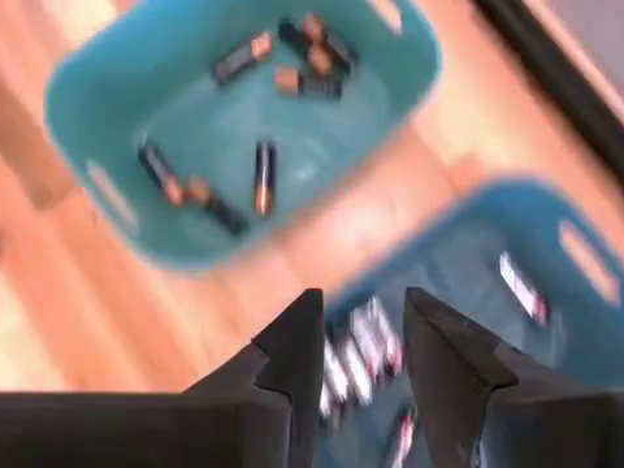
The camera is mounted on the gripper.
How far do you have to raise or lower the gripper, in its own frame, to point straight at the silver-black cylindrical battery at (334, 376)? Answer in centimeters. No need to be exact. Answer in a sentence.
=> The up/down move of the end effector in its own frame that lines it up with the silver-black cylindrical battery at (334, 376) is 13 centimeters down.
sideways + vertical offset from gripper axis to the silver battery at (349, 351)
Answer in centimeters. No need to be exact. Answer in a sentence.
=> The in-plane displacement from the gripper axis to the silver battery at (349, 351) amounts to 1 centimeter right and 11 centimeters down.
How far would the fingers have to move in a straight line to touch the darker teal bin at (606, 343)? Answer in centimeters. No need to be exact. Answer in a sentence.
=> The distance from the fingertips to the darker teal bin at (606, 343) is 22 centimeters.
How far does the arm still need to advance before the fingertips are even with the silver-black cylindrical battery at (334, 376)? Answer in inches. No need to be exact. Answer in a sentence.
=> Measured along the approach axis, the fingertips are short of the silver-black cylindrical battery at (334, 376) by 5 inches.
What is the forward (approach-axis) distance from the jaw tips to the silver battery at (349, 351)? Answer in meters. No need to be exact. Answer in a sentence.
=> Along the tool axis, the silver battery at (349, 351) sits beyond the tool tip by 0.14 meters.
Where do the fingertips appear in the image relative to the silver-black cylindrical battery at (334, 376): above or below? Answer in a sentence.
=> In the image, the fingertips are above the silver-black cylindrical battery at (334, 376).
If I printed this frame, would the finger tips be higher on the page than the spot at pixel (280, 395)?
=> Yes.
